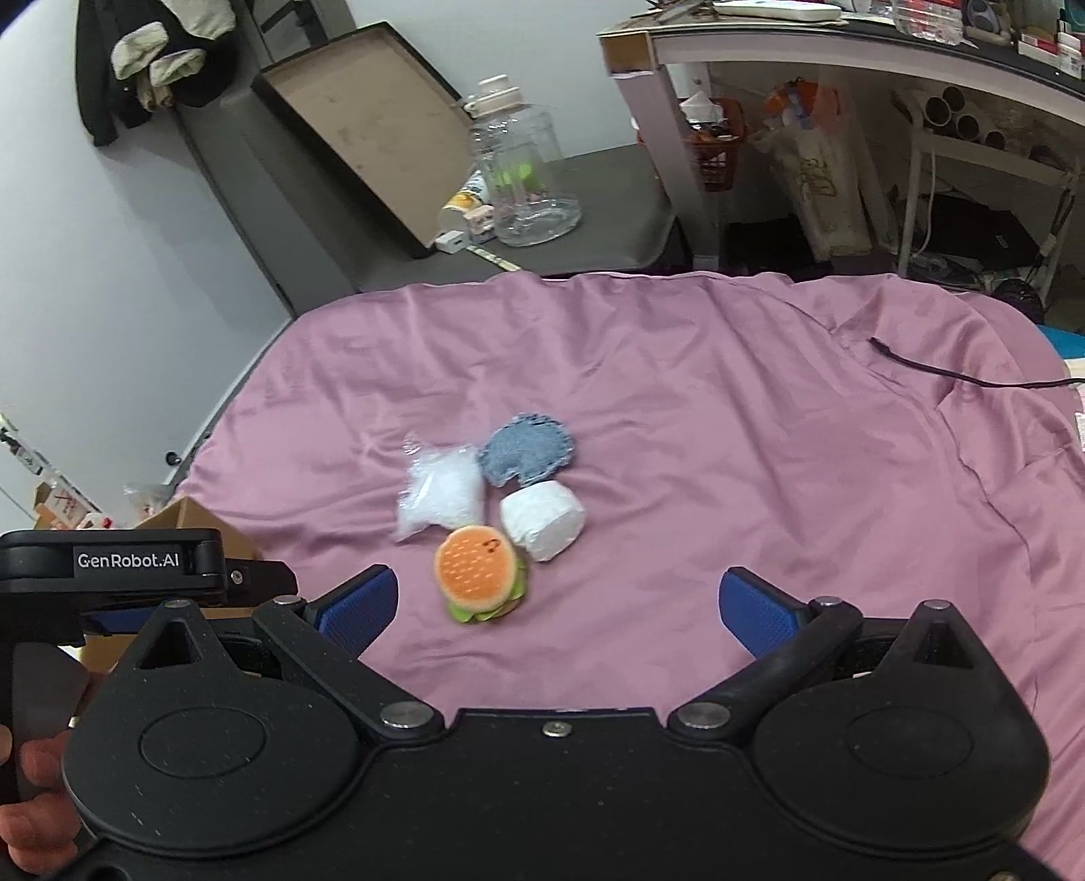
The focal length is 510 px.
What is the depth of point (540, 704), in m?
0.235
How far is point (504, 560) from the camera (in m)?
0.275
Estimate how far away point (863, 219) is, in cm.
57.3
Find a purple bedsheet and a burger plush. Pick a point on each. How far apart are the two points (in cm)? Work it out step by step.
Purple bedsheet: pixel (713, 421), depth ≈ 31.1 cm
Burger plush: pixel (479, 566), depth ≈ 27.4 cm
Difference in the image plane ≈ 16.5 cm
Depth difference = 31.1 − 27.4 = 3.7 cm
Straight-line distance = √(difference in the image plane² + depth difference²) = √(16.5² + 3.7²) = 16.9 cm
